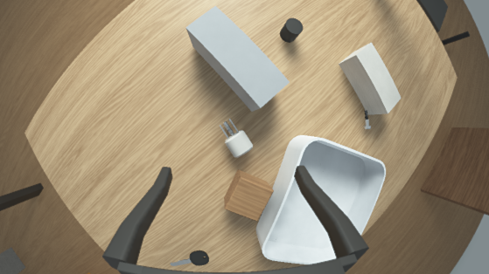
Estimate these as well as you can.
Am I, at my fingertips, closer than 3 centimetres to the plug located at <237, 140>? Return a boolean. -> false
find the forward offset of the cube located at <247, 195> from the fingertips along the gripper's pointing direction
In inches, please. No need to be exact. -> Something like 1 inch.
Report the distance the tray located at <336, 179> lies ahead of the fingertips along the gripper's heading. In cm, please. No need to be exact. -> 6 centimetres ahead.
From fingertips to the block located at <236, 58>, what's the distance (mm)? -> The gap is 107 millimetres.
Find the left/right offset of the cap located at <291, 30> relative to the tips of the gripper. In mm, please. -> 73 millimetres right.
